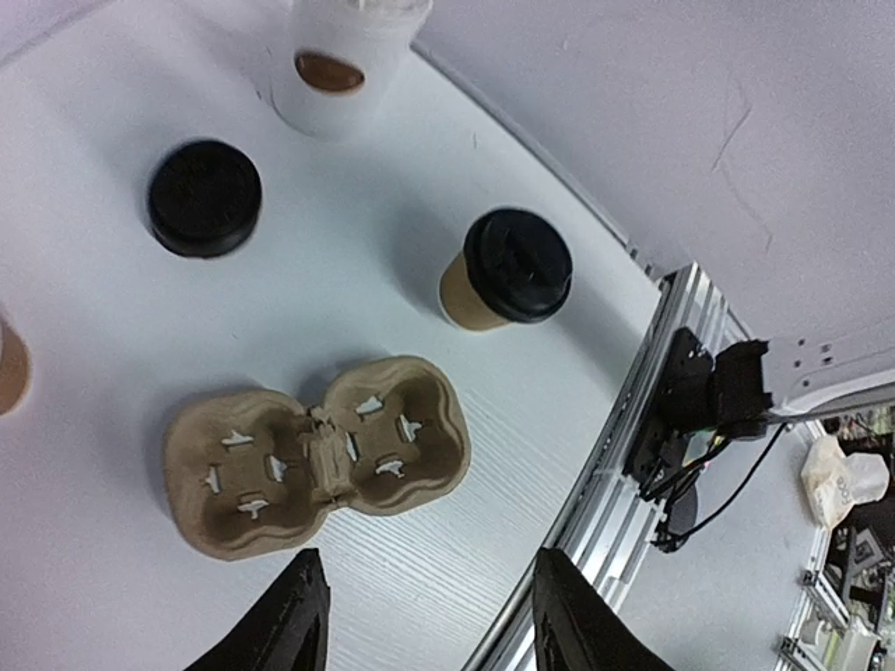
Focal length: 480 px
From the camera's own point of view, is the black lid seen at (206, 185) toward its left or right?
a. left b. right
a. left
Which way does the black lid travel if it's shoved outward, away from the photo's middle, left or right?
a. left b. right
a. left
